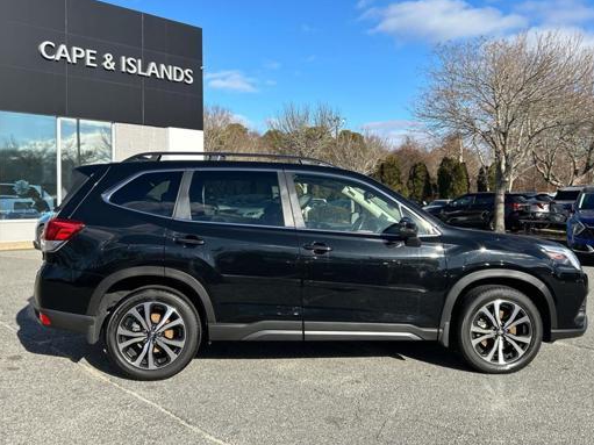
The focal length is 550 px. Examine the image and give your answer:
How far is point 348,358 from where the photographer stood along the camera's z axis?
5016 mm

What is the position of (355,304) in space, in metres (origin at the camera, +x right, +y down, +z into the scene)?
(0.47, 0.67, 4.49)

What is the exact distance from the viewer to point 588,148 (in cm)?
2199

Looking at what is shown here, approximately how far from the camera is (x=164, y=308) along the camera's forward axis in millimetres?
4441

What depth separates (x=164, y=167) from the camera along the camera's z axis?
15.3ft

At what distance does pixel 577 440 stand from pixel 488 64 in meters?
16.0

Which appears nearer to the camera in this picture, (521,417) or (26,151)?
(521,417)

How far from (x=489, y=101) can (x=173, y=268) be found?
1596cm

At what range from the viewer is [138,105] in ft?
56.9

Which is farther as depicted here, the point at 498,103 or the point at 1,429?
the point at 498,103

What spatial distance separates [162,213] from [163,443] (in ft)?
5.98

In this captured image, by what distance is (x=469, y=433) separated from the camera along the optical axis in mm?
3572

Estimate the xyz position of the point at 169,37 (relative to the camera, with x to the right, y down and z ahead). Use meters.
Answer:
(-4.18, -6.05, 17.85)

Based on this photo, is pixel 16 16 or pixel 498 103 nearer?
pixel 16 16

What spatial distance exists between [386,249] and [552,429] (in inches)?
66.9

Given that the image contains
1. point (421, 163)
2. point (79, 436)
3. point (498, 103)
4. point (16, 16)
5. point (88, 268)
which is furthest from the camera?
point (421, 163)

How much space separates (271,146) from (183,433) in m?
40.5

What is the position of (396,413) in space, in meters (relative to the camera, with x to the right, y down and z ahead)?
(0.69, 1.32, 3.87)

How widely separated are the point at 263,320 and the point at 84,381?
58.2 inches

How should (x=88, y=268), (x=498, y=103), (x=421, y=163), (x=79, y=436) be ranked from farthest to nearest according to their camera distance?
(x=421, y=163) → (x=498, y=103) → (x=88, y=268) → (x=79, y=436)

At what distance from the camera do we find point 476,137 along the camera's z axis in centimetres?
1965

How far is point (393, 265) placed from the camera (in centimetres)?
449

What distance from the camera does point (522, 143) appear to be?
1910 cm
